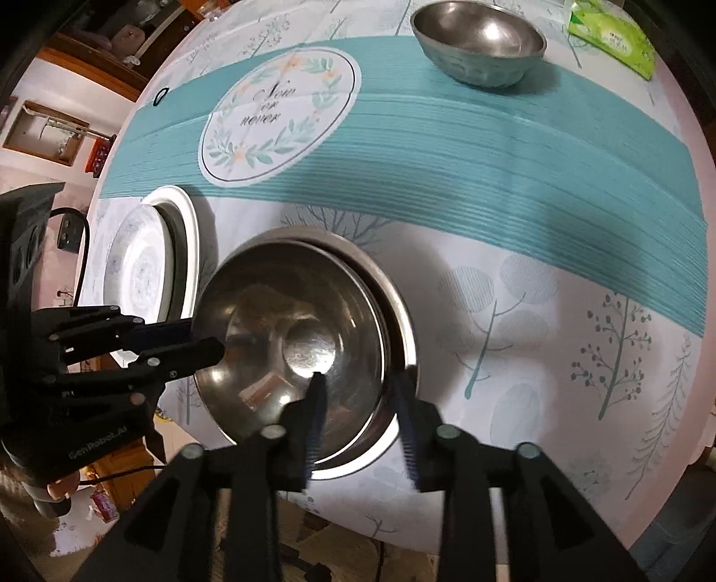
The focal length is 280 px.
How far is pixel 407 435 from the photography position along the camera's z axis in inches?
3.29

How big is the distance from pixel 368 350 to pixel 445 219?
0.338 feet

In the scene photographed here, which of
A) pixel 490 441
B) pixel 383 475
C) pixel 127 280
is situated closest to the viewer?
pixel 490 441

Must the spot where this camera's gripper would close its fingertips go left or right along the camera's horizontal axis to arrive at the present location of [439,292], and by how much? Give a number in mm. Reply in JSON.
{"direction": "right", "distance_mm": 50}

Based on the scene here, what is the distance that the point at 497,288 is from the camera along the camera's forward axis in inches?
6.27

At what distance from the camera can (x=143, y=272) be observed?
242 mm

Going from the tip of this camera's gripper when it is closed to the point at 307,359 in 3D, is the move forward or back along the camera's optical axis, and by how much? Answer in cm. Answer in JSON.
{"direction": "forward", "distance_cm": 2.1}

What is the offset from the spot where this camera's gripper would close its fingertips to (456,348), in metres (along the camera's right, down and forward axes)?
(0.061, -0.011, 0.037)

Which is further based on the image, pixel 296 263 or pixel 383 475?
pixel 383 475

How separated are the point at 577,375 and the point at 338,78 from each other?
0.322 m

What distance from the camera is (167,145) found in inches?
10.59

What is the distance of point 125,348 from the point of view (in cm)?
11.4

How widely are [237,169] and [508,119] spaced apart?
0.245 m

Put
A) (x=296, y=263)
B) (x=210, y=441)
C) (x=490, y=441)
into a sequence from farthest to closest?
(x=210, y=441), (x=490, y=441), (x=296, y=263)

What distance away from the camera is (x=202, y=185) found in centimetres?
23.6

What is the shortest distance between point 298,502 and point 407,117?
1.111 ft

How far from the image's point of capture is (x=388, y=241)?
180mm

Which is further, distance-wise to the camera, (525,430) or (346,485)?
(346,485)

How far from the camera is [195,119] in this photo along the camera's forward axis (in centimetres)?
25.3

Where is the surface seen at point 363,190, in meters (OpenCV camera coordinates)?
(0.003, -0.086, 0.186)

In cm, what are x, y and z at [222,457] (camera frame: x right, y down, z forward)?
(-4.2, 4.6, 6.7)

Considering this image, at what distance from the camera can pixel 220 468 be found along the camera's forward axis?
63mm

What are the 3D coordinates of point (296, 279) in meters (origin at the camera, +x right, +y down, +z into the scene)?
(-0.032, -0.015, 0.138)

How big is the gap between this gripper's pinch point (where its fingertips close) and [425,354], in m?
0.060

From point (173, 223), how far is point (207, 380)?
0.590 ft

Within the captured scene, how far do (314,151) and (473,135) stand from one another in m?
0.127

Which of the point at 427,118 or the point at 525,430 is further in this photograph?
the point at 427,118
